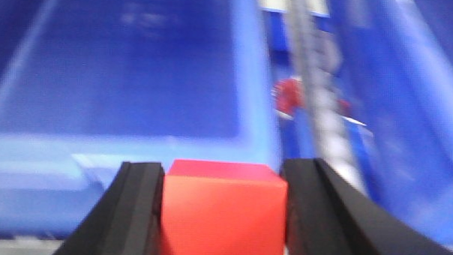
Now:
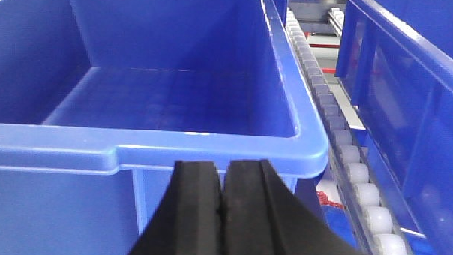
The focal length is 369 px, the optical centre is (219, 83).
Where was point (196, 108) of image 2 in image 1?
[170, 31]
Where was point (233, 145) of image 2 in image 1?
[184, 149]
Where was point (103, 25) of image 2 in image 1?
out of view
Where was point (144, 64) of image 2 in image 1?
out of view
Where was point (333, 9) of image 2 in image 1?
out of view
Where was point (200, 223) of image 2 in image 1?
on the gripper
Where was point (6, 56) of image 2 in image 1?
out of view
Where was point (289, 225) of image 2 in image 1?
on the gripper
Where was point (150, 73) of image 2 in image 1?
out of view
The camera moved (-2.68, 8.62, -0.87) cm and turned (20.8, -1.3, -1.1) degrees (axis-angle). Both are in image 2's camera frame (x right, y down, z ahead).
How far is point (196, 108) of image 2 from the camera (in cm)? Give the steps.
Same point in image 1: (170, 31)
Lens distortion: small
Corrected for the turn = (170, 31) rotated by (-20.8, 1.3, 1.1) degrees = (178, 166)
Disparity in y = 166 - 108 = 58 px
Pixels from centre = 166 - 83 = 83 px
Depth = (focal length · move down - pixels from centre · move ahead) / disparity = (369 · 8.62 - 83 · (-0.87)) / 58 = (3180.78 - (-72.21)) / 58 = 3252.99 / 58 = 56.1 cm
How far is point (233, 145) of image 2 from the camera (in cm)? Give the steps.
Same point in image 1: (184, 149)
Lens distortion: small
Corrected for the turn = (184, 149) rotated by (-20.8, 1.3, 1.1) degrees = (185, 303)
Disparity in y = 303 - 145 = 158 px
Pixels from centre = 303 - 83 = 220 px
Depth = (focal length · move down - pixels from centre · move ahead) / disparity = (369 · 8.62 - 220 · (-0.87)) / 158 = (3180.78 - (-191.4)) / 158 = 3372.18 / 158 = 21.3 cm
